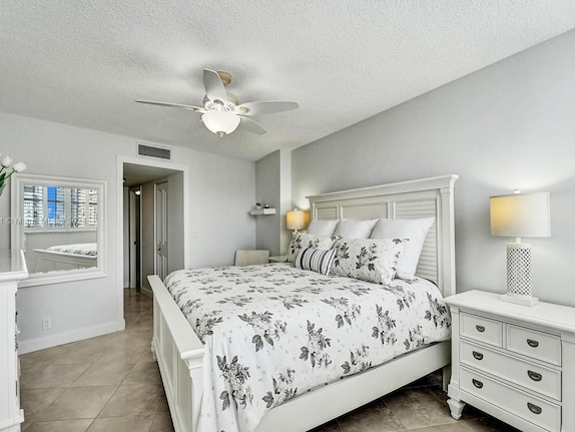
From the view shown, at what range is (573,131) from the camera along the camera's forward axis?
188cm

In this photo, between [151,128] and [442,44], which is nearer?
[442,44]

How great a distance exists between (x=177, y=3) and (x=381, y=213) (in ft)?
7.97

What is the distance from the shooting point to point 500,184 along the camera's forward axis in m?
2.22

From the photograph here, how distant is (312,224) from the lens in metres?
3.53

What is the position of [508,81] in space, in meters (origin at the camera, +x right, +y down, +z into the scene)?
(1.67, -1.02, 2.18)

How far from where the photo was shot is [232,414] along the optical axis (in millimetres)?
1285

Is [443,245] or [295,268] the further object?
[295,268]

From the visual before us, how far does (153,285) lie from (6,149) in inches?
89.3

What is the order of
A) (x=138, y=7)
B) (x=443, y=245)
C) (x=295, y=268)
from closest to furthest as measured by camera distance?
(x=138, y=7) < (x=443, y=245) < (x=295, y=268)

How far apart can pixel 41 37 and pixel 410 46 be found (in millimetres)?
2462

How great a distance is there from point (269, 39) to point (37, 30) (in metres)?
1.46

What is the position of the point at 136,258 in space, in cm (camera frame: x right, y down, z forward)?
(-331, 93, 593)

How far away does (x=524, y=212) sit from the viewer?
5.88 feet

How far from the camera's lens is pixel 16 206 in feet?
9.51

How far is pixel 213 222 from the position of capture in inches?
179

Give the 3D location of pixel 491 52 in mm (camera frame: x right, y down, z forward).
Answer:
(1493, -1198, 2114)

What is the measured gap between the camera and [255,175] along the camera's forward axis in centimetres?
509

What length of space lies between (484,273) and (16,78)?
13.6ft

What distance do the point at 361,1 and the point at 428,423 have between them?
2.68 metres

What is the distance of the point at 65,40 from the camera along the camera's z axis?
5.93ft

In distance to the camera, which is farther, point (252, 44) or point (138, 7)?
point (252, 44)

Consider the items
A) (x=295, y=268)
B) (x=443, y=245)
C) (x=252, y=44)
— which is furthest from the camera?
(x=295, y=268)
